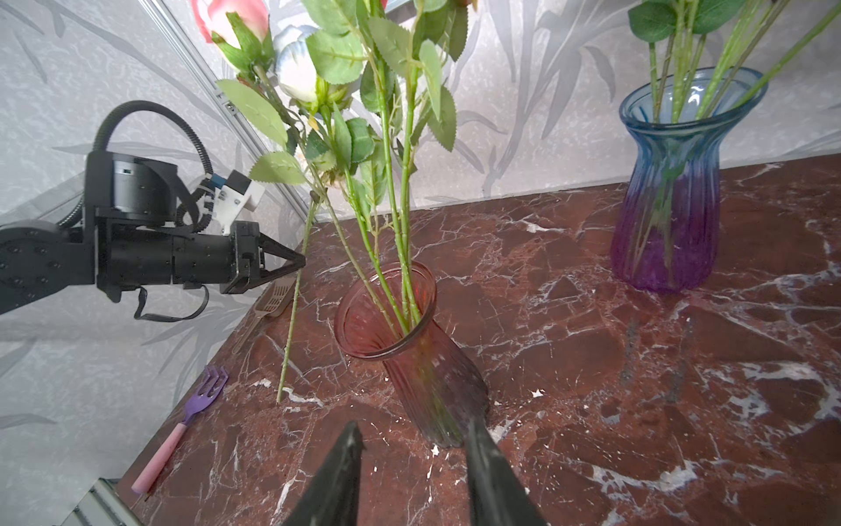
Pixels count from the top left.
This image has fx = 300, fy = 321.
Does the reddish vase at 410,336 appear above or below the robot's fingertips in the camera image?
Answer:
above
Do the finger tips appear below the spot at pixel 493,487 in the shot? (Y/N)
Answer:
N
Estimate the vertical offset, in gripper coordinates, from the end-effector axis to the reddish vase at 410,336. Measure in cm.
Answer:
down by 6 centimetres
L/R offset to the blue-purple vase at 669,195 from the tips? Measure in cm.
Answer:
right by 28 centimetres
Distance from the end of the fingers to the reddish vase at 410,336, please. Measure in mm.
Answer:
132 millimetres
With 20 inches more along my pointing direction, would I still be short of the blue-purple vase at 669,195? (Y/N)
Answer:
N
